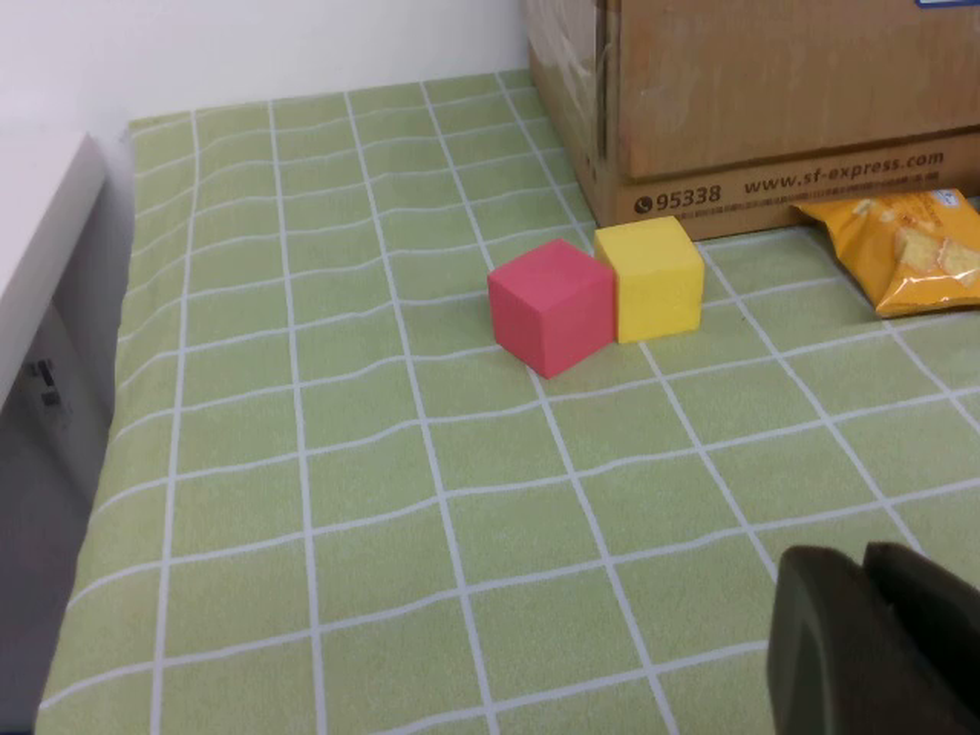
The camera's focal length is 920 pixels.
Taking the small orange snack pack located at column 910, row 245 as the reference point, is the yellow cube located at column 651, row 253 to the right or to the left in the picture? left
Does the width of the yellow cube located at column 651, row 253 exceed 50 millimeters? no
